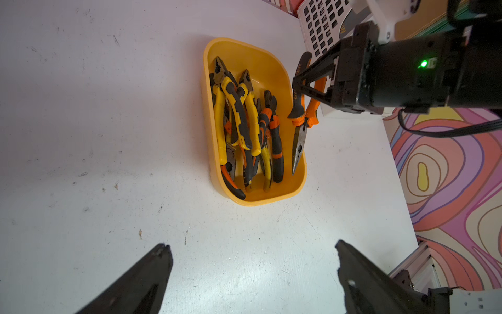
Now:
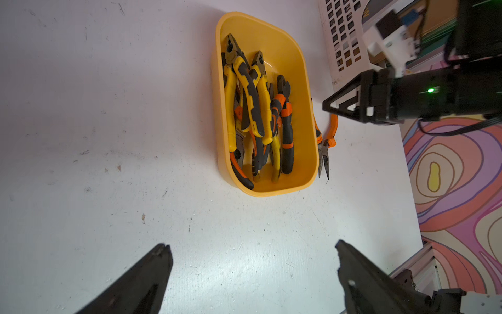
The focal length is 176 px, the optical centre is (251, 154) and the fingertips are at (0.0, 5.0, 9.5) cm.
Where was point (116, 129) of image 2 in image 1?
[113, 150]
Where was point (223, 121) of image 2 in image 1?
[213, 136]
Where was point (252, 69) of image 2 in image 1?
[240, 87]
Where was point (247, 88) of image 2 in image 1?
[234, 105]
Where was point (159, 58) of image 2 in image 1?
[152, 82]
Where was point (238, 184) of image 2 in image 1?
[230, 195]
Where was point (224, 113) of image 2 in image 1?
[214, 129]
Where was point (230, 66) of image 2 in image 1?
[219, 85]
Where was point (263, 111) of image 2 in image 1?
[252, 125]
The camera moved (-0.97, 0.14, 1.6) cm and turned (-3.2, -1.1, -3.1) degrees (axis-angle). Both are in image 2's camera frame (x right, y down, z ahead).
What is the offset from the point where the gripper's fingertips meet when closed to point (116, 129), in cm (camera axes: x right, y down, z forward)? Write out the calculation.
In image 1: (113, 150)
Lens distortion: small
Without the rotation = (113, 150) rotated by (3.2, 1.1, 3.1) degrees = (119, 133)
Disparity in y = 133 - 129 = 4 px, too small to triangulate
Depth by eye ≈ 21.1 cm
Right of the camera ≈ -16.3 cm
Down from the camera ≈ -2.8 cm
Offset = (right, down, depth) - fingertips = (-16.3, -2.8, 21.1) - (0.0, 5.0, 9.5) = (-16.3, -7.8, 11.6) cm
If I closed now, would that point be between the fingertips? no
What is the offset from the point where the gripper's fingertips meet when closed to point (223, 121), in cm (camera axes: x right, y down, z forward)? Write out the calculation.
In image 1: (213, 136)
Lens distortion: small
Without the rotation = (213, 136) rotated by (3.2, 1.1, 3.1) degrees = (218, 124)
Disparity in x = 218 - 223 = -5 px, too small to triangulate
Depth by eye ≈ 21.0 cm
Right of the camera ≈ -3.4 cm
Down from the camera ≈ -3.7 cm
Offset = (right, down, depth) - fingertips = (-3.4, -3.7, 21.0) - (0.0, 5.0, 9.5) = (-3.4, -8.7, 11.5) cm
If I closed now, would that point be between the fingertips? no
